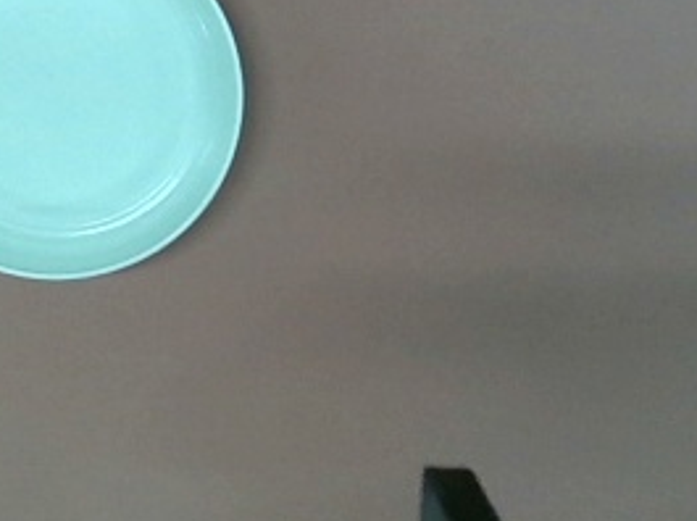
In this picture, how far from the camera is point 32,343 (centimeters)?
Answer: around 58 cm
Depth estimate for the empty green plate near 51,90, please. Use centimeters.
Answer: around 53 cm
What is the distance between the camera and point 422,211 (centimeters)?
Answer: around 59 cm
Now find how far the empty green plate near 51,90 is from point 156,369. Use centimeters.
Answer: around 17 cm
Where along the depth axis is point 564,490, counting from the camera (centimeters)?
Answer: around 66 cm
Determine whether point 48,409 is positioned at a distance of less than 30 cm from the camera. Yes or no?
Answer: no
